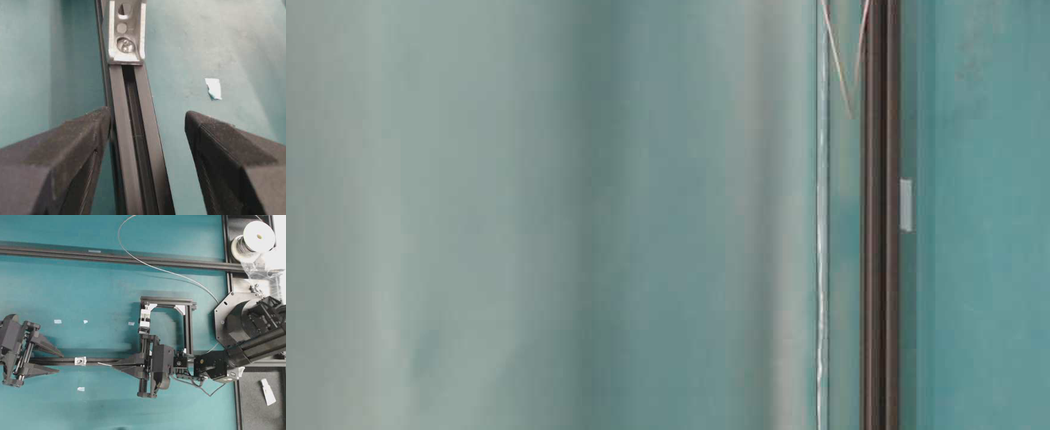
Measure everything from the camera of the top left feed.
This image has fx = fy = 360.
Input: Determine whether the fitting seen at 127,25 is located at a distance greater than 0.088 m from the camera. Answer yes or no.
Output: Yes.
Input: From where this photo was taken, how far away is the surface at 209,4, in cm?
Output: 29.7 cm from the camera.
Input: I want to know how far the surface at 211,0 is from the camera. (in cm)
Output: 30.1 cm.
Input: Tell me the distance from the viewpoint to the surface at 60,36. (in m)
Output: Roughly 0.233 m.
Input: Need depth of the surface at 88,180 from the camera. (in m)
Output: Roughly 0.136 m.
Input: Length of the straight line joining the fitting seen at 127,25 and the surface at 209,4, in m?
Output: That's roughly 0.132 m.
